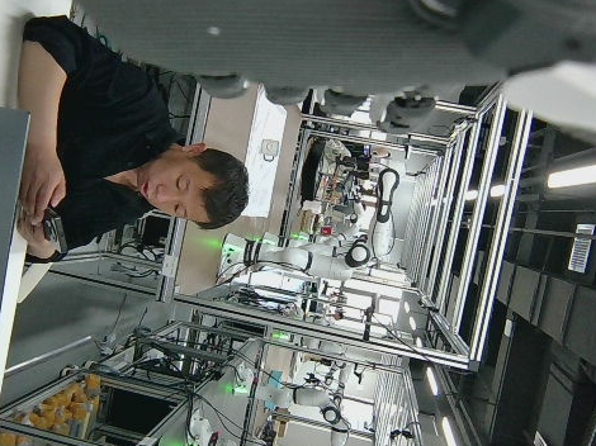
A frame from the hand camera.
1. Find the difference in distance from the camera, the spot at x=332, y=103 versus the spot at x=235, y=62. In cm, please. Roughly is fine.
8 cm
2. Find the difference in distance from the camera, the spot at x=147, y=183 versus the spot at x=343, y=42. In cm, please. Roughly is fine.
108 cm
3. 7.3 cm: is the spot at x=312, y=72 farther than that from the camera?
yes
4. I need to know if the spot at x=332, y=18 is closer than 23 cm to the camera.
yes
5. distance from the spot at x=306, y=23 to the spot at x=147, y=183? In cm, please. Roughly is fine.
113 cm
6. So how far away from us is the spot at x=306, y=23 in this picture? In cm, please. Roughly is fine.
10 cm
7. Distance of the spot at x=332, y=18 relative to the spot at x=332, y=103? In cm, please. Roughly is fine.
10 cm
